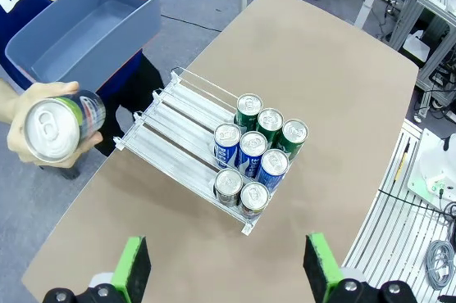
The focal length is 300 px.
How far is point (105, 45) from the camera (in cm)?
47.9
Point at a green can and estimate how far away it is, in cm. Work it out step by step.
Position in the image: (294, 133)
Edges: (282, 133), (302, 144)
Size in pixels = √((302 − 282)² + (144 − 133)²) = 23 px
Physical size ≈ 4.4 cm
Depth = focal length × physical size / size in pixels = 300 × 4.4 / 23 = 57.4 cm
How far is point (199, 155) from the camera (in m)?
0.684
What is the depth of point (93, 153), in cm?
164.9
